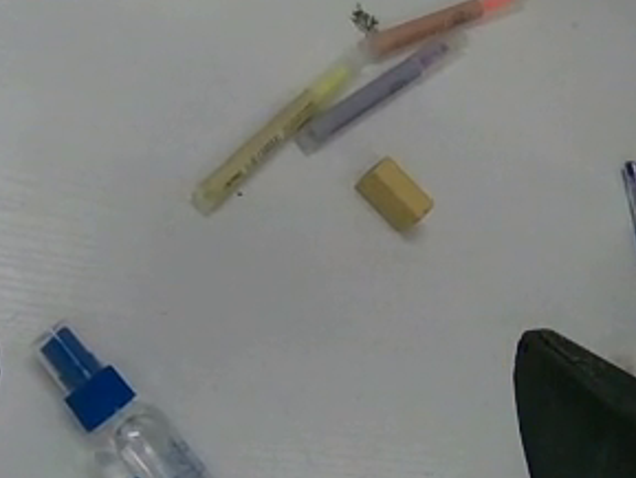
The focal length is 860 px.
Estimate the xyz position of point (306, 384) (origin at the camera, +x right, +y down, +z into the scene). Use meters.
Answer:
(-0.005, 0.063, 0.374)

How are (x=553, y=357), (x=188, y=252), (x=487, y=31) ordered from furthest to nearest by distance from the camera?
(x=487, y=31) → (x=188, y=252) → (x=553, y=357)

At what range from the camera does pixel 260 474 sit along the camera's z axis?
35.4cm

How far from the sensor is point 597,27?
1.684 feet

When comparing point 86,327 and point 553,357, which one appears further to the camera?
point 86,327

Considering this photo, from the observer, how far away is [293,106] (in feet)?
1.34

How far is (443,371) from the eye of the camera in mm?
403

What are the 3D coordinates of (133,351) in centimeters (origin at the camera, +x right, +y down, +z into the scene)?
(-7.5, 4.6, 34.7)

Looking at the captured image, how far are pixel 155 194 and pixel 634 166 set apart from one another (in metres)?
0.28

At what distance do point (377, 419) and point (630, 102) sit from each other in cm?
25.4

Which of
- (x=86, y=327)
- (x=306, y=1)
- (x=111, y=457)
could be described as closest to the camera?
(x=111, y=457)

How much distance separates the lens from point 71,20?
37.9 cm

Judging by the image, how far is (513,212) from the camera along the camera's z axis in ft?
1.47

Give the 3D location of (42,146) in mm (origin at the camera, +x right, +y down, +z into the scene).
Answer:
(-116, -39, 357)

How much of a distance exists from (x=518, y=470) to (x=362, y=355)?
0.09 metres

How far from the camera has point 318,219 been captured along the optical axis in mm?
400

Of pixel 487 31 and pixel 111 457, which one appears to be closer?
pixel 111 457

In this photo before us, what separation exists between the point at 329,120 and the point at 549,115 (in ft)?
0.45

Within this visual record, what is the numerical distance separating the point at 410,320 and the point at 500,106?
13.6 centimetres

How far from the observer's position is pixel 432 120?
0.44 m

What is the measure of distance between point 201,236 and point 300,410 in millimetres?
86

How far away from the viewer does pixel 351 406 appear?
379 millimetres

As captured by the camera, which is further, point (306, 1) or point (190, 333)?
point (306, 1)
